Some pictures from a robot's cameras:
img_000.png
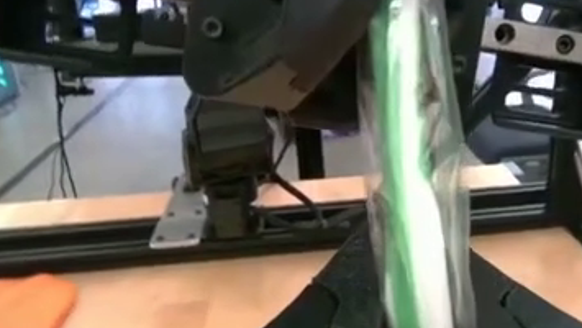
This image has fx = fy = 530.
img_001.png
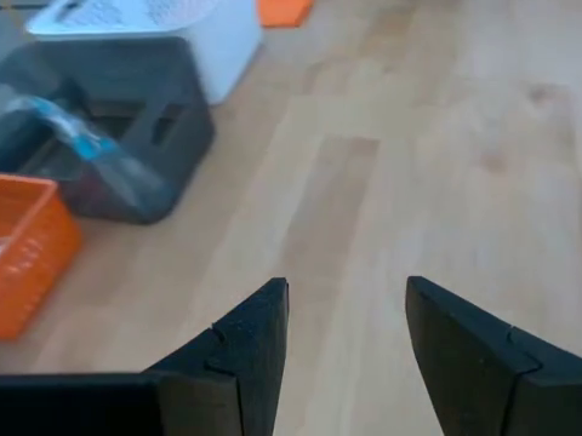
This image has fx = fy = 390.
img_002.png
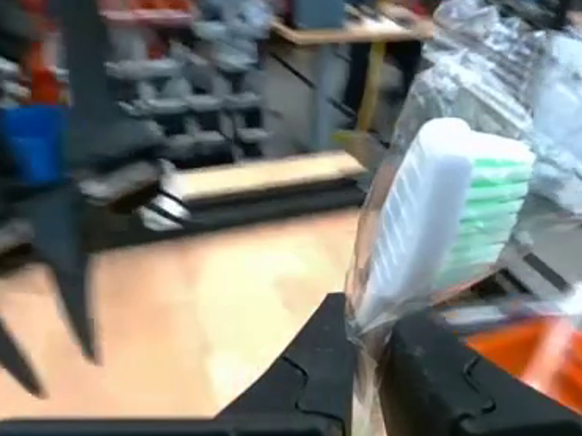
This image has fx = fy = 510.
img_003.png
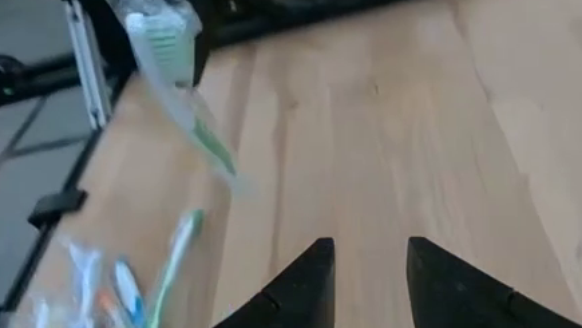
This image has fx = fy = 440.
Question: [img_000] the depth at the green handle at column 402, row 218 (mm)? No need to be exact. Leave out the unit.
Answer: 79

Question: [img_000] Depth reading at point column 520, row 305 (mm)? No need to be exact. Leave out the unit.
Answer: 66

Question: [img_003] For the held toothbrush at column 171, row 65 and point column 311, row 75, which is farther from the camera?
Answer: point column 311, row 75

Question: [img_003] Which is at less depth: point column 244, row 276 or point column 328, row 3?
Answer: point column 244, row 276

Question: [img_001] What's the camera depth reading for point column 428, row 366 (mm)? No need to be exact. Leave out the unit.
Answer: 88

